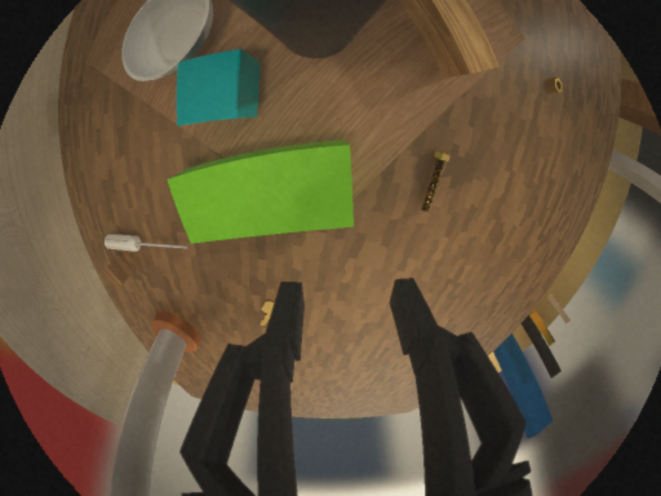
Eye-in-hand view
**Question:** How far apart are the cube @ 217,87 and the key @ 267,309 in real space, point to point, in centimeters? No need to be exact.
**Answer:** 23 centimetres

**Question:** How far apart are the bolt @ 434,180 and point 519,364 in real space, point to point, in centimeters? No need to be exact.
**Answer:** 221 centimetres

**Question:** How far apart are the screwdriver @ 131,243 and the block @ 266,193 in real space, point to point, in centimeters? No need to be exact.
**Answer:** 19 centimetres

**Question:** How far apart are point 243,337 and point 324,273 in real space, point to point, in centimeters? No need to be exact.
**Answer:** 18 centimetres

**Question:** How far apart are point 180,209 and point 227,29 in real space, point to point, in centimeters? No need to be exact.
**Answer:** 15 centimetres

